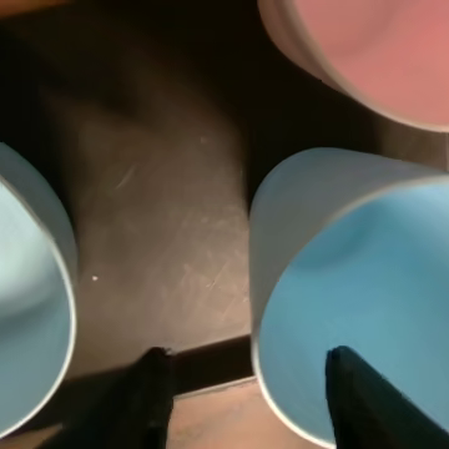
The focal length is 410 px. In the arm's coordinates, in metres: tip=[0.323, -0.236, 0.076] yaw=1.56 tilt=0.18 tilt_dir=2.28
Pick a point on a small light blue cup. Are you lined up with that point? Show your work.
Small light blue cup: at (429, 299)
Where the gripper would land: (217, 242)
Error right in the picture: about 0.060 m
Error up in the picture: about 0.003 m
Picture right, in the arm's axes = (cos(yaw), sin(yaw)) = (cos(1.56), sin(1.56)) = (0.011, 1.000)
Picture up, in the arm's axes = (-sin(yaw), cos(yaw)) = (-1.000, 0.011)
Move = error right * picture right + error up * picture up = 0.060 * (0.011, 1.000) + 0.003 * (-1.000, 0.011) = (-0.002, 0.060) m
Target = tip + move = (0.323, -0.236) + (-0.002, 0.060) = (0.321, -0.176) m
Length of the move = sqrt((-0.002)^2 + 0.060^2) = 0.060 m
Lined up (within 0.02 m)? 0.060 >= 0.02, so no
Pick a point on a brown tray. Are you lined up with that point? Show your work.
Brown tray: at (168, 213)
Where the gripper would land: (217, 242)
Error right in the picture: about -0.019 m
Error up in the picture: about 0.014 m
Picture right, in the arm's axes = (cos(yaw), sin(yaw)) = (cos(1.56), sin(1.56)) = (0.011, 1.000)
Picture up, in the arm's axes = (-sin(yaw), cos(yaw)) = (-1.000, 0.011)
Move = error right * picture right + error up * picture up = -0.019 * (0.011, 1.000) + 0.014 * (-1.000, 0.011) = (-0.014, -0.019) m
Target = tip + move = (0.323, -0.236) + (-0.014, -0.019) = (0.309, -0.255) m
Length of the move = sqrt((-0.014)^2 + (-0.019)^2) = 0.024 m
Lined up (within 0.02 m)? 0.024 >= 0.02, so no
